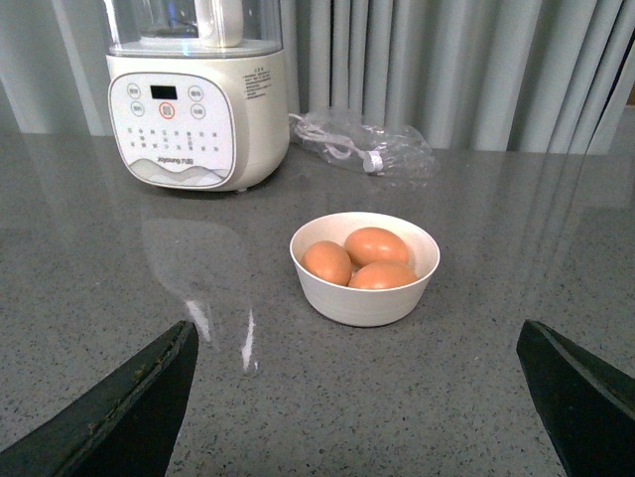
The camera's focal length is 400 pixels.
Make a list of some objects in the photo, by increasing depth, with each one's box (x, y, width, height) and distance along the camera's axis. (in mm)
white bowl: [290, 212, 151, 115]; 286 mm
brown egg: [348, 260, 70, 29]; 289 mm
brown egg: [301, 240, 51, 46]; 309 mm
brown egg: [344, 227, 66, 40]; 336 mm
white power cable: [289, 113, 78, 47]; 647 mm
clear plastic bag: [290, 108, 148, 72]; 647 mm

